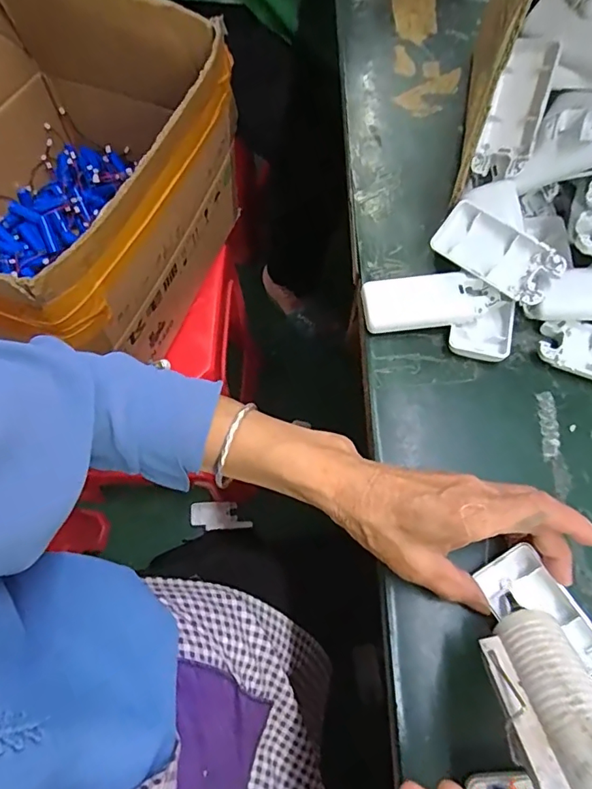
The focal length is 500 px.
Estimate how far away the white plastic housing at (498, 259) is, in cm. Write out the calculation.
Endpoints: (444, 220), (550, 285)
Actual span ≈ 9.4 cm
Apparent span = sqrt((550 - 444)^2 + (285 - 220)^2) = 124 px
Distance from the camera = focal length * actual span / apparent span = 500 * 9.4 / 124 = 37.9 cm
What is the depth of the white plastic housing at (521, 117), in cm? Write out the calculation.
Endpoints: (539, 39), (495, 178)
Actual span ≈ 11.0 cm
Apparent span = sqrt((539 - 495)^2 + (178 - 39)^2) = 146 px
Distance from the camera = focal length * actual span / apparent span = 500 * 11.0 / 146 = 37.7 cm
